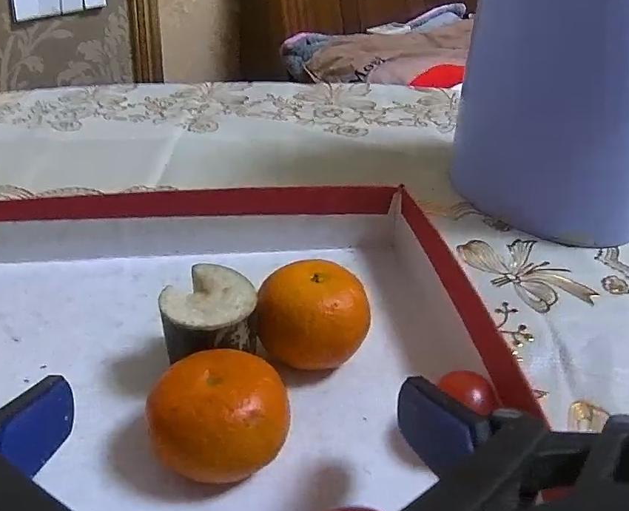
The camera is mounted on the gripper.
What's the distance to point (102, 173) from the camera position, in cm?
Around 35.6 cm.
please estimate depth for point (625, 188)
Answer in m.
Point (625, 188) sits about 0.295 m away.
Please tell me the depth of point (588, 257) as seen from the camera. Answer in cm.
Around 29.5 cm.
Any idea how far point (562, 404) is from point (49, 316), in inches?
Just about 8.7 in.
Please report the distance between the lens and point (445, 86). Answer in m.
The depth is 0.932 m.
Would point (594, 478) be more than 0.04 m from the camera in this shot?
yes
